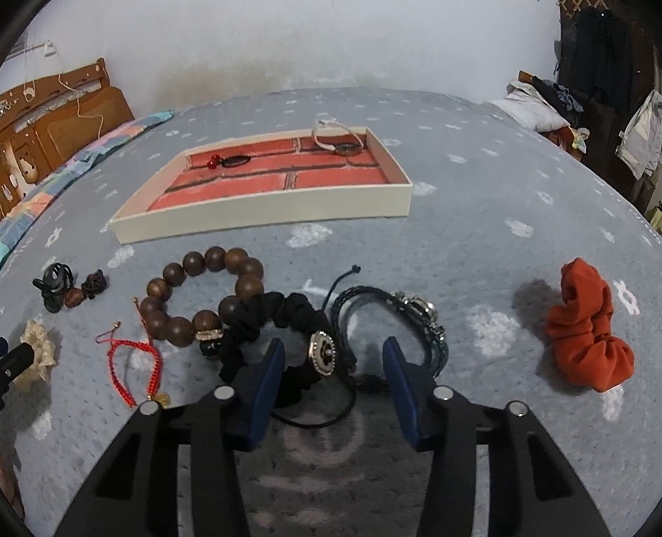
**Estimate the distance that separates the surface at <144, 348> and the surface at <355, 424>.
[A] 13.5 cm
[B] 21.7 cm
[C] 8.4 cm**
A

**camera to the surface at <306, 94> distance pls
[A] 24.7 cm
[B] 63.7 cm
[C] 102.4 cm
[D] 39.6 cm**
C

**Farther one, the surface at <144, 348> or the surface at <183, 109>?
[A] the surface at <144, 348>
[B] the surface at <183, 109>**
B

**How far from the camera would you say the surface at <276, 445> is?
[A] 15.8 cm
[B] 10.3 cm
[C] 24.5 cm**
B

